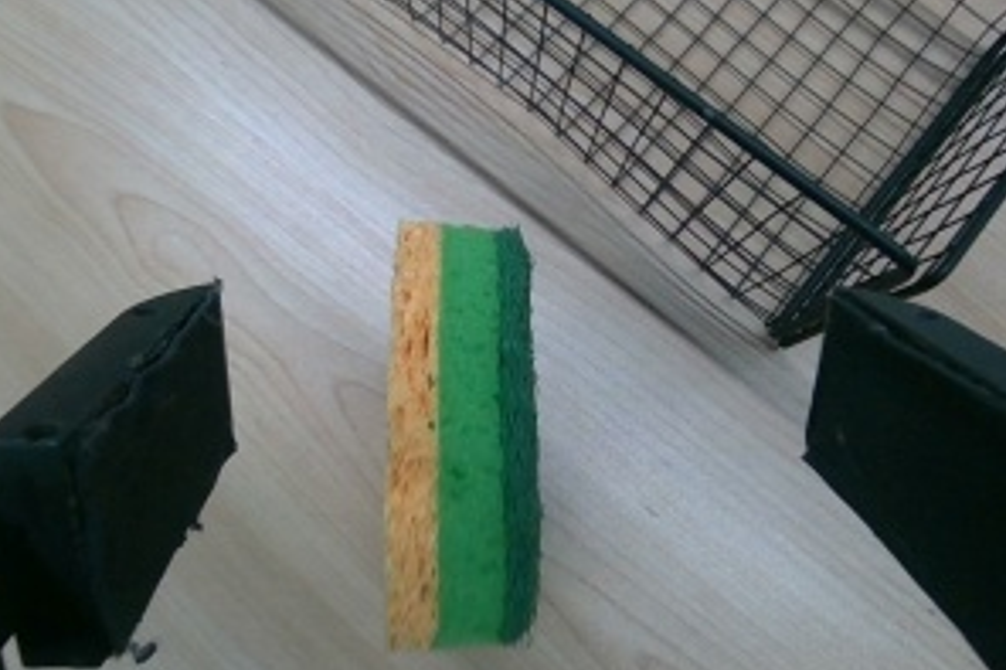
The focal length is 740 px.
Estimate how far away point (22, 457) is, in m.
0.06
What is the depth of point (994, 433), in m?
0.07
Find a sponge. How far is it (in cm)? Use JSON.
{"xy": [463, 491], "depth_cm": 12.3}
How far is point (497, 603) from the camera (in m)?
0.12
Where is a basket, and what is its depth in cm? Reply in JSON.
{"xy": [803, 45], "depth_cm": 26.2}
